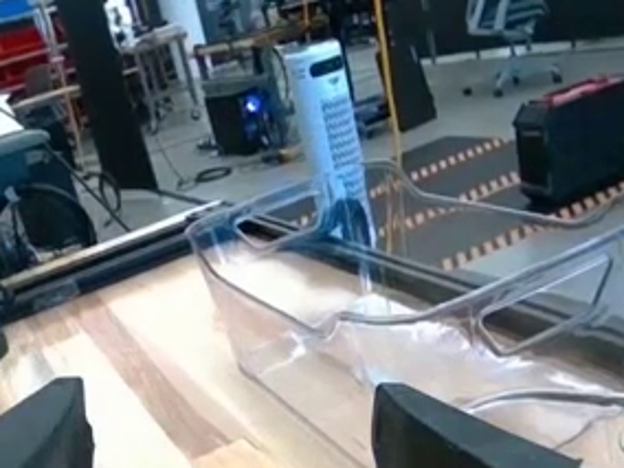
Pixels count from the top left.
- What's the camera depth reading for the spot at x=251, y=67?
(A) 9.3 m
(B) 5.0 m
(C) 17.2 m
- B
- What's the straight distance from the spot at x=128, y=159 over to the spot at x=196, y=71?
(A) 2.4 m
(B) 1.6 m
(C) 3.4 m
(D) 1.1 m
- A
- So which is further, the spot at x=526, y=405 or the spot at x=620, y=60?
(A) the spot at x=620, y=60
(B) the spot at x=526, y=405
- A
